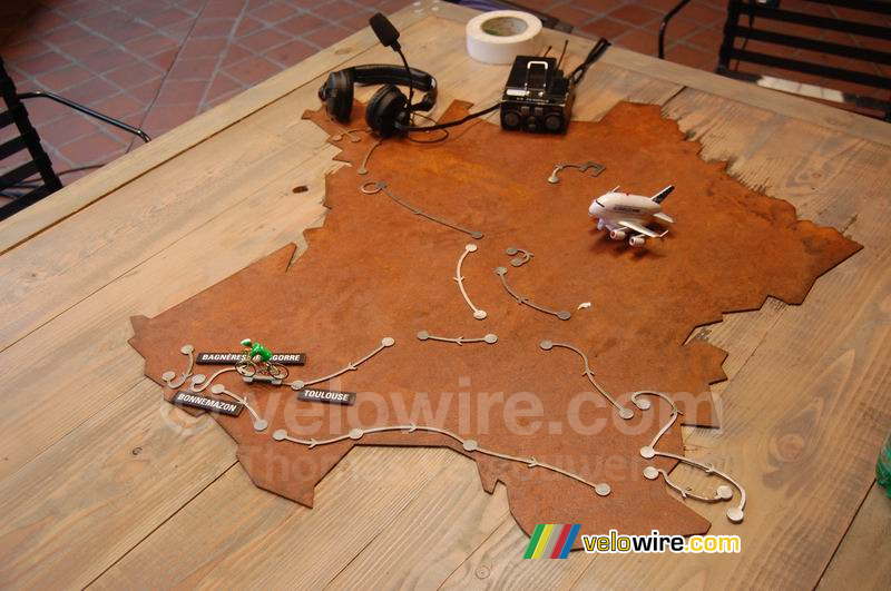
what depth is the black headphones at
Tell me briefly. Looks like 1.79 m.
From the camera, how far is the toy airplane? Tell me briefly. Depth: 1.60 m.
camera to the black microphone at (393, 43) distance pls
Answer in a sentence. It's about 1.82 m away.
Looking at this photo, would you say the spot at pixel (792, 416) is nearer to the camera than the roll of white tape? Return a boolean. True
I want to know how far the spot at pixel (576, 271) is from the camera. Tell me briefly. 1.58 m.
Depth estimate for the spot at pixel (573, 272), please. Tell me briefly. Estimated at 1.58 m.
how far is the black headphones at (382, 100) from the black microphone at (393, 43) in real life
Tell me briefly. Just about 0.09 m.
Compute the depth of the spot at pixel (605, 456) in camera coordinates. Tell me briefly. Depth: 1.38 m.
